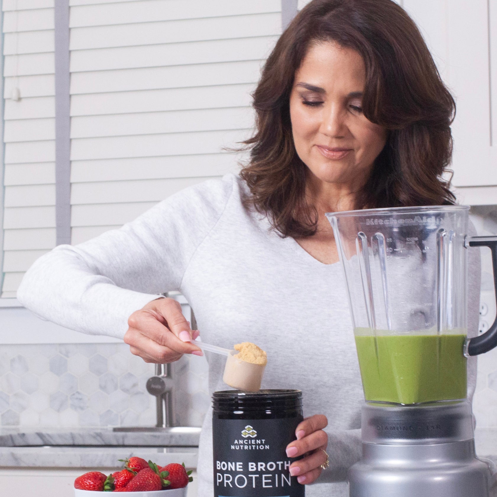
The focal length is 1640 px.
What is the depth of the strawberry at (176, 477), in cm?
198.5
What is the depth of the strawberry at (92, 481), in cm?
195.1
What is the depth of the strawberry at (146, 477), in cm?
195.1
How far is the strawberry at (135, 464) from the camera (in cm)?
198.3
